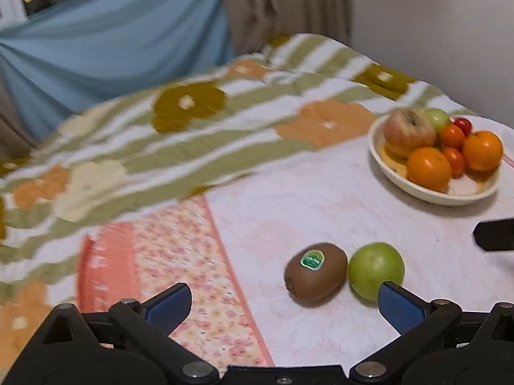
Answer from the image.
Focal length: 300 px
- Dragging the green apple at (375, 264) to the left in the image: toward the centre or away from the centre?
= toward the centre
- Starting from the centre of the picture, which direction leads toward the green apple, left or right?
= right
- The bowl at (474, 184) would fall on which page of a book spread, right or left, if the image is printed as-is?
= right
